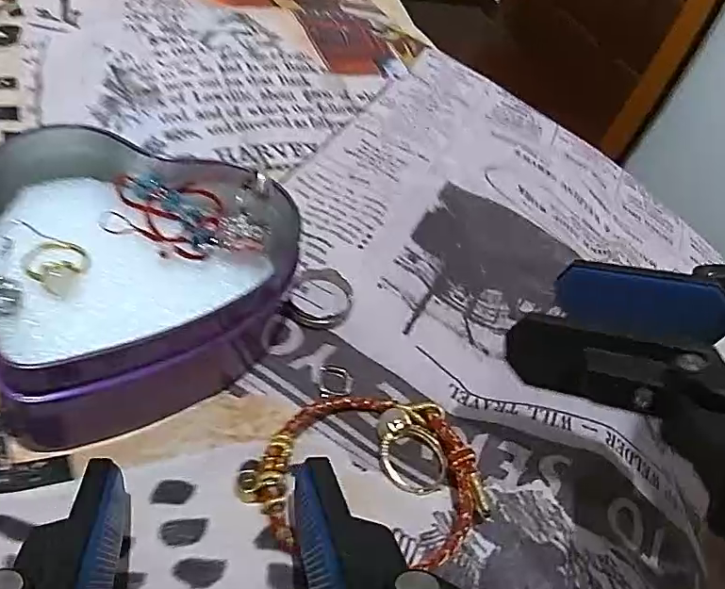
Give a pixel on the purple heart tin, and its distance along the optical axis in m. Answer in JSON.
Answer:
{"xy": [117, 289], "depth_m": 0.143}

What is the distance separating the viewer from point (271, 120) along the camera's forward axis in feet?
0.816

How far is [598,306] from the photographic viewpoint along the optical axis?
165 millimetres

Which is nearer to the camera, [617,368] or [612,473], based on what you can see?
[617,368]

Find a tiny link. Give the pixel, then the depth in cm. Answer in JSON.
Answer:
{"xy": [334, 379], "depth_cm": 17.1}

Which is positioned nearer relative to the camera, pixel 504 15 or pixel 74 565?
pixel 74 565

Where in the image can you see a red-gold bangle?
(362,478)

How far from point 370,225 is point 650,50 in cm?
183.5

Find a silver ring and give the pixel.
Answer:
[324,299]

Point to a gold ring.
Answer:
[409,445]

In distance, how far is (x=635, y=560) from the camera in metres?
0.135

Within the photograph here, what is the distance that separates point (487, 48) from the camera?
1.878 m

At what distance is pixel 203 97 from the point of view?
24.2cm

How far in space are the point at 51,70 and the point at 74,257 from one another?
13.4 centimetres

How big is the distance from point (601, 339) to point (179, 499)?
0.349 ft

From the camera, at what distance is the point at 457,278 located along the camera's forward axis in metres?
0.217

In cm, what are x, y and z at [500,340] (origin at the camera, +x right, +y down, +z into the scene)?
(4.9, 1.5, 20.0)

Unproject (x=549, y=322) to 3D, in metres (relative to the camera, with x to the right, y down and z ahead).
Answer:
(0.045, 0.006, 0.135)

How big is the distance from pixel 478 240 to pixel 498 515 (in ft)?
0.395

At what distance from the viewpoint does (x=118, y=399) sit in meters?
0.126

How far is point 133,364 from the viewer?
121 mm

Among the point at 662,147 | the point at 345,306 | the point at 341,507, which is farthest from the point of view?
the point at 662,147
